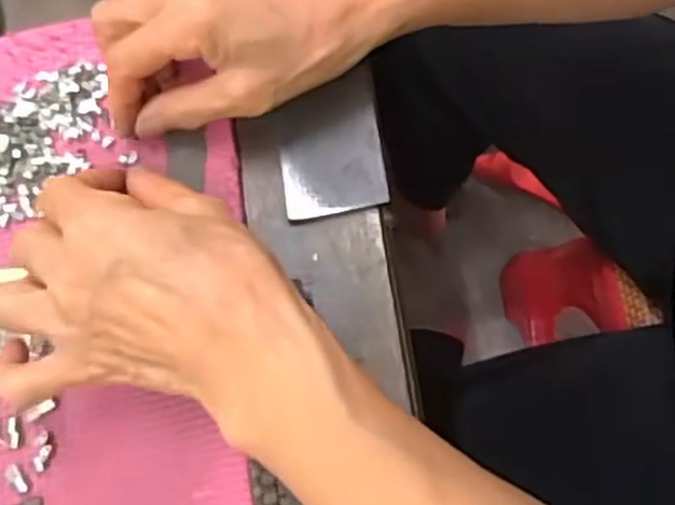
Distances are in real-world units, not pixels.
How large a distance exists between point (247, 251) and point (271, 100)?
81 mm

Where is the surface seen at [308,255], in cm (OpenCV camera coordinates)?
(-1.2, 0.0, 36.3)

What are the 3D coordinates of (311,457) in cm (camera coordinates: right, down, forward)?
(-0.8, 6.9, 26.8)

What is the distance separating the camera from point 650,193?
57.4 cm

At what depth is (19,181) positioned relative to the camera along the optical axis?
0.372m

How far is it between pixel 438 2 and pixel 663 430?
338 millimetres

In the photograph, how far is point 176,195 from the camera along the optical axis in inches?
12.54

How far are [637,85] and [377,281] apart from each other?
1.088ft

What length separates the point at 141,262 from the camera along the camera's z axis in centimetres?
28.0

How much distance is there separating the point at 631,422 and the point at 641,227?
0.502 ft

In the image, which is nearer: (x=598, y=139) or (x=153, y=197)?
(x=153, y=197)

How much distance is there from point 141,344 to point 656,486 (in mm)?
352

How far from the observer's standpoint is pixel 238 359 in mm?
274

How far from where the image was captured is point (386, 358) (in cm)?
34.6

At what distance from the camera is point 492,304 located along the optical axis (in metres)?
1.012

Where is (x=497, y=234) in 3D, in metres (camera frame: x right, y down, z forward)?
(0.224, -0.027, 1.021)

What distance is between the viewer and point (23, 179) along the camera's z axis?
372 millimetres

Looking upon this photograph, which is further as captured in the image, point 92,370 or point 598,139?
point 598,139

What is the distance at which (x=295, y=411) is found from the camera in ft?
0.881

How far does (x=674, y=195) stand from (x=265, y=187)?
14.09 inches
